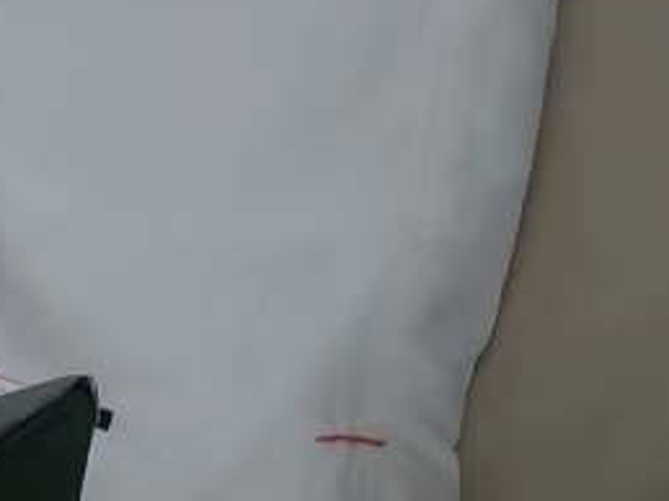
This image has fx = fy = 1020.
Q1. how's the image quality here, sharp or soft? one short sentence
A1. The image is soft and a bit blurry, with little fine detail.

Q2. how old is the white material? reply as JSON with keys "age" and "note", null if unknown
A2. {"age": null, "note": "can't tell its age from a photo"}

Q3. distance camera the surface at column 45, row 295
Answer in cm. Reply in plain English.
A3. The camera is 17.6 centimeters from the surface at column 45, row 295.

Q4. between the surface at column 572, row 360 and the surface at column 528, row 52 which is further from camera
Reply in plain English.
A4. The surface at column 528, row 52, I'd say.

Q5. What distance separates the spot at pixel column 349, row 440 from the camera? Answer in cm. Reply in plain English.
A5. 14.6 centimeters from the camera.

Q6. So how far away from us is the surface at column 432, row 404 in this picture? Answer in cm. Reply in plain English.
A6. About 14.4 centimeters.

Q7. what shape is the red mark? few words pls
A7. short, thin, nearly straight line

